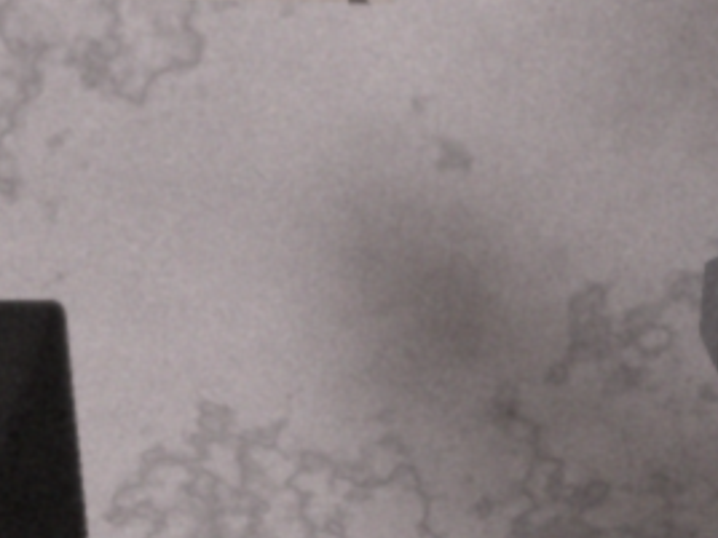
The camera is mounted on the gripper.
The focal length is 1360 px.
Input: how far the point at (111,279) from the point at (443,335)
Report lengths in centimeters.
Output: 4.7
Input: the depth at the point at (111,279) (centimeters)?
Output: 18.6
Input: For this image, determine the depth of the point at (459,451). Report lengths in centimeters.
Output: 20.1
